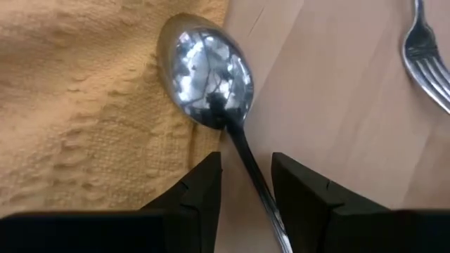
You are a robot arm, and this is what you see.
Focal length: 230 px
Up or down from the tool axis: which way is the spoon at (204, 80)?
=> up
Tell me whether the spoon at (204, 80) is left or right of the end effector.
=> left
